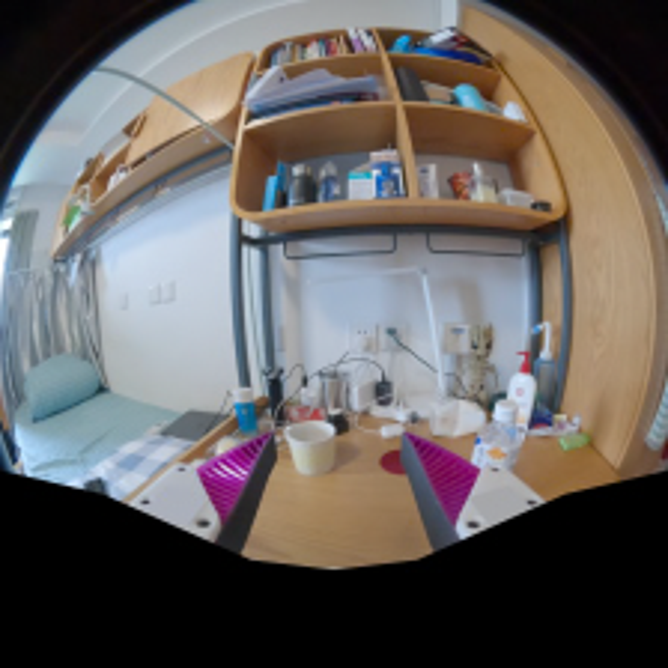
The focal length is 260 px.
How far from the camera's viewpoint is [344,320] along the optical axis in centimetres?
77.2

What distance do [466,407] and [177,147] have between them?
1.139m

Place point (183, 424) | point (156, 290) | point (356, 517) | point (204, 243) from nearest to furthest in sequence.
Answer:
point (356, 517)
point (183, 424)
point (204, 243)
point (156, 290)

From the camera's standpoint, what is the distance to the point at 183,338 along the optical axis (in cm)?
90.1

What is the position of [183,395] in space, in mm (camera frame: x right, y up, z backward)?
(-642, -264, -940)

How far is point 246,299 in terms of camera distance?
2.682ft

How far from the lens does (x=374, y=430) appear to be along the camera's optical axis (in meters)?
0.602

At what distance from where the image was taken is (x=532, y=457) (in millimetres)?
367

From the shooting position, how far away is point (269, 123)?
468 mm

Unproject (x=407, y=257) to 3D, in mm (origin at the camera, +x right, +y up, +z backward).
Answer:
(206, 216, -714)

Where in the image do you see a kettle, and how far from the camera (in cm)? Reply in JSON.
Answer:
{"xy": [332, 392], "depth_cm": 65.7}

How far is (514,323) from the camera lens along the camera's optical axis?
0.673 m

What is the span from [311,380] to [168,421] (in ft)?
2.096

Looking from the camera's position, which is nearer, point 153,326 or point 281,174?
point 281,174

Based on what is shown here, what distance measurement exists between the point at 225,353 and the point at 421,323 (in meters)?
0.666

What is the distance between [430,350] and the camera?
735mm

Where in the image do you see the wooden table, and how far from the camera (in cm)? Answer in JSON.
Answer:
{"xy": [335, 514], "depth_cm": 33.3}

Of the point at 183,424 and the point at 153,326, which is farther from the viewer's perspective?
the point at 153,326

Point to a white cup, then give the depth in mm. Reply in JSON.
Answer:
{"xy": [311, 445], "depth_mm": 417}

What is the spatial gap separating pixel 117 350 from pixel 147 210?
0.748 meters
